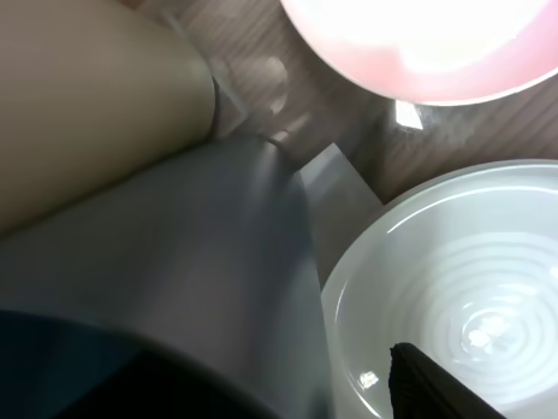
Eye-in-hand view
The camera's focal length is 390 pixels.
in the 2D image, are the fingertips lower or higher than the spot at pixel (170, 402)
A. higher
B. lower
A. higher

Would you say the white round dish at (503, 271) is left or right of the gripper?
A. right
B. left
A. right

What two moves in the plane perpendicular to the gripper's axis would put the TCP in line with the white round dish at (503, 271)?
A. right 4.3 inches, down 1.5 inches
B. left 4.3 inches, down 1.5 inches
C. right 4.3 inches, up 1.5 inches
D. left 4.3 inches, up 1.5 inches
A. right 4.3 inches, down 1.5 inches

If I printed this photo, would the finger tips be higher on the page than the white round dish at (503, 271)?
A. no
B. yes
A. no

